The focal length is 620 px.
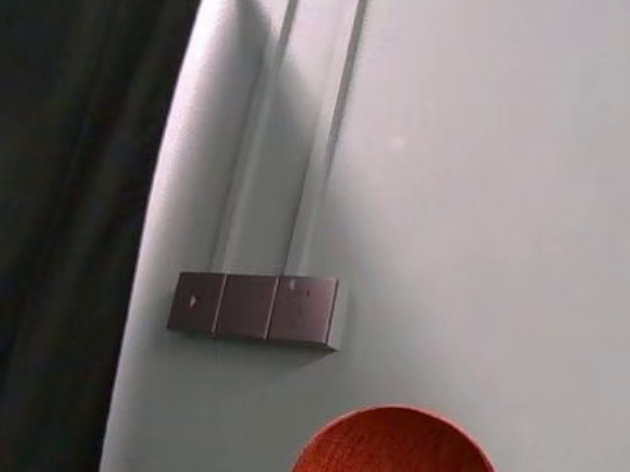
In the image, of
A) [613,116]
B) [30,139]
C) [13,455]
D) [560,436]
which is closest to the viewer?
[560,436]

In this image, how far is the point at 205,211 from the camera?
966 mm

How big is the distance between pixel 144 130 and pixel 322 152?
0.948 feet

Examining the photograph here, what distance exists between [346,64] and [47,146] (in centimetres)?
44.6

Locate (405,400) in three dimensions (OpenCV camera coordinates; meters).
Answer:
(0.108, 0.197, 0.719)

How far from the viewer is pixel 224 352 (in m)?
0.865

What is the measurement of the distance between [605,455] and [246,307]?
1.542 feet

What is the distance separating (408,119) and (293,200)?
20.1 centimetres

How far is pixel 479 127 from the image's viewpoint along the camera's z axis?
0.807 metres

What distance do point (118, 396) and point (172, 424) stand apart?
0.391 ft

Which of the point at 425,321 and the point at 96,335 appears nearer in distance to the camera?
the point at 425,321

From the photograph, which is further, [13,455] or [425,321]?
[13,455]

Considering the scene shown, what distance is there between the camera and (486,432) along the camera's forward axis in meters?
0.662

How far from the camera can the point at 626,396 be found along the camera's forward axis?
60.9 cm

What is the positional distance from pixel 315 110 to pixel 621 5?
0.436 meters

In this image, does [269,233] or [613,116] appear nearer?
[613,116]

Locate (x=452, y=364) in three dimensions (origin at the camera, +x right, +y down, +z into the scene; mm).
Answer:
(162, 152, 708)

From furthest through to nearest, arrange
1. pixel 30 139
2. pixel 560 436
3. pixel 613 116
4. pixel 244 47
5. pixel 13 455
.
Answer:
pixel 244 47
pixel 30 139
pixel 13 455
pixel 613 116
pixel 560 436

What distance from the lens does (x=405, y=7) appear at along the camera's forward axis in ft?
3.083

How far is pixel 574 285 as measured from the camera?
67.5 cm

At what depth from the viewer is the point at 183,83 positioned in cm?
104.8

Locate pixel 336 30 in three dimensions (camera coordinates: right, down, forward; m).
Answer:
(0.036, -0.322, 0.989)

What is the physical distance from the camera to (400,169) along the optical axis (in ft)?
2.755
